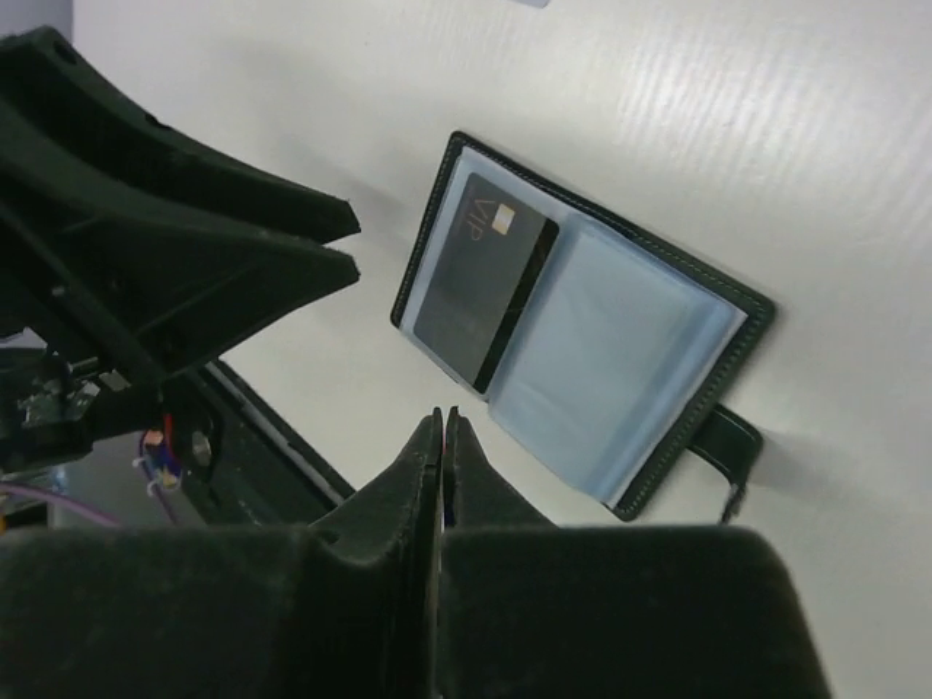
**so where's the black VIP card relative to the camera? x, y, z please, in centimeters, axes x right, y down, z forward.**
(1.3, -4.7, 24.2)

